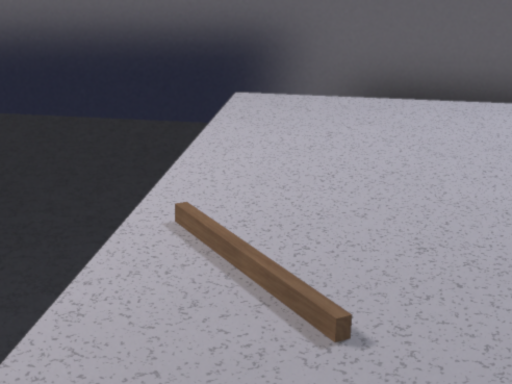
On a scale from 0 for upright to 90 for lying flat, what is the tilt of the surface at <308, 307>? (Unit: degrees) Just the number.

1

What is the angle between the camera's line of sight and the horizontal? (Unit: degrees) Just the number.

17

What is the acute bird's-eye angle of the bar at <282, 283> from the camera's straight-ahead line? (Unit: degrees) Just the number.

29

